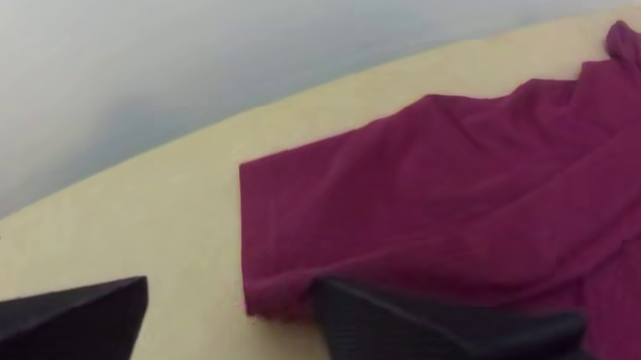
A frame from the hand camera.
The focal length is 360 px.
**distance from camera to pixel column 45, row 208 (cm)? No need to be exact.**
About 26 cm

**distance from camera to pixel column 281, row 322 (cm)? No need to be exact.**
About 18 cm

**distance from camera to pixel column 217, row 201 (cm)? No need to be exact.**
About 24 cm

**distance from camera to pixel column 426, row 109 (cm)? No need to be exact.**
About 25 cm

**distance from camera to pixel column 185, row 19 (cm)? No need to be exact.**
About 34 cm

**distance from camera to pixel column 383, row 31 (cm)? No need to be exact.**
About 45 cm

